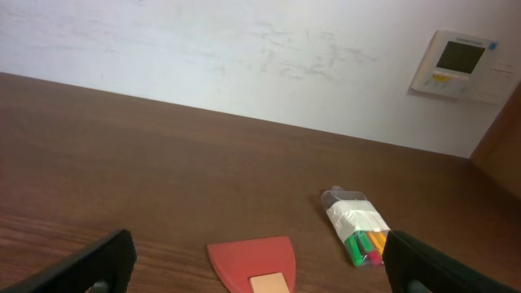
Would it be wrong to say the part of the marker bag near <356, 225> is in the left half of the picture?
yes
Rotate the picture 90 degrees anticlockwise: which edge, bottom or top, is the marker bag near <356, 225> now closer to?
top
